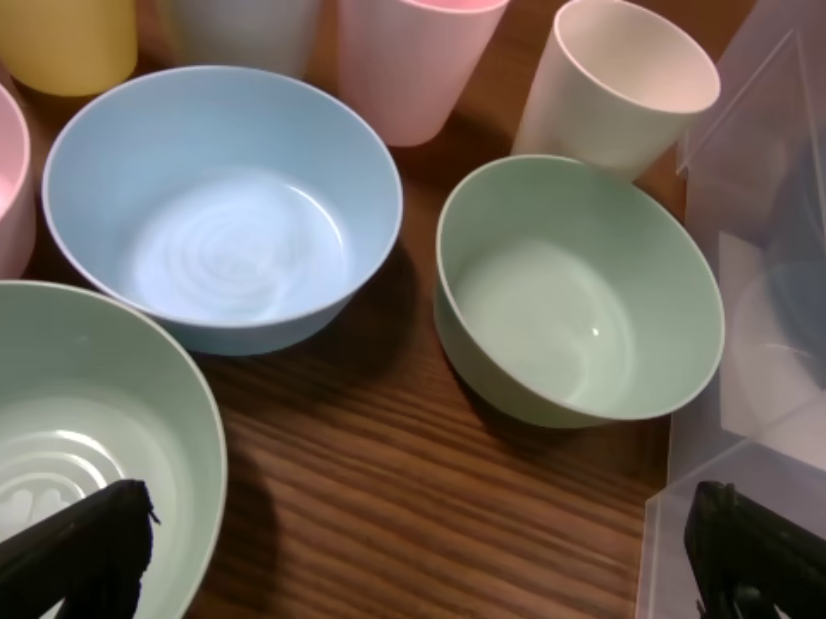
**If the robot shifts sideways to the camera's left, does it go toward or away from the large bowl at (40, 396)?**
toward

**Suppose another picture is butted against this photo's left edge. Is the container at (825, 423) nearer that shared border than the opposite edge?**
no

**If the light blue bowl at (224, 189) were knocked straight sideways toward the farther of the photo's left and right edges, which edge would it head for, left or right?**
right

